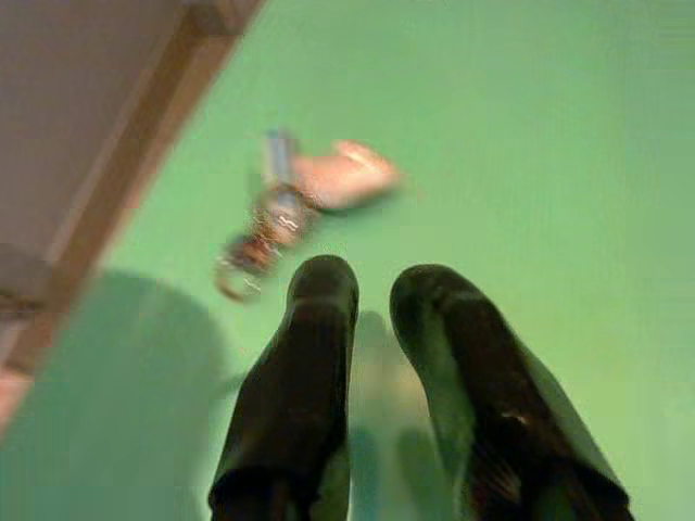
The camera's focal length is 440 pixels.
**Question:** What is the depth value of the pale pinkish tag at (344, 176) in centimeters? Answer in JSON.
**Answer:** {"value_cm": 18.4}

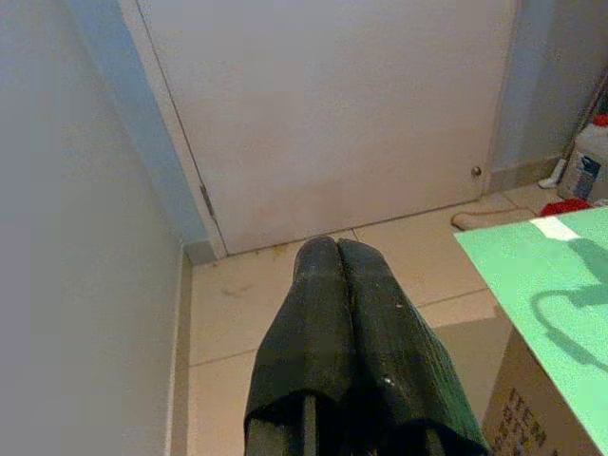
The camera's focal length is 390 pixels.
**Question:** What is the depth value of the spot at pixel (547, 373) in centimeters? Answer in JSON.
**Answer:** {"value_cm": 33.0}

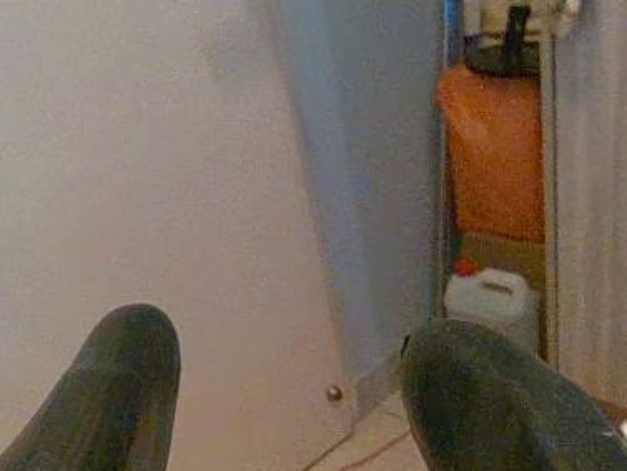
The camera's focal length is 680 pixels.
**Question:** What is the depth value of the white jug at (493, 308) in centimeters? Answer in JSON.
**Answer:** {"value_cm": 125.3}

